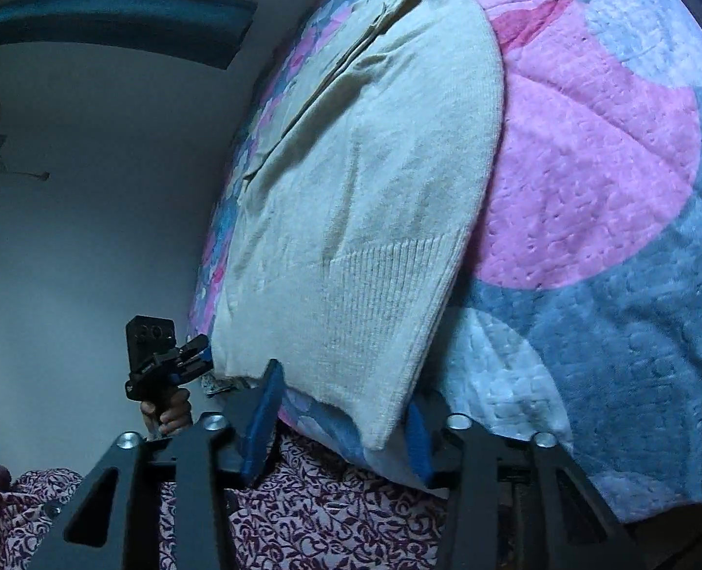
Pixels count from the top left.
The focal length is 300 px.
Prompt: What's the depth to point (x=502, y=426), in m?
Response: 0.085

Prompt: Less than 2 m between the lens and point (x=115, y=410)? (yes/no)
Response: Yes

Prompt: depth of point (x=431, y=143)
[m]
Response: 0.123

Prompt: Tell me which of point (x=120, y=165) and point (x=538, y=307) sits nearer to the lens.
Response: point (x=538, y=307)

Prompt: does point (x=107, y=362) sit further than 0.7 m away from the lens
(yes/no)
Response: Yes

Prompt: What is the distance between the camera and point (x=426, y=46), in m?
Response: 0.143

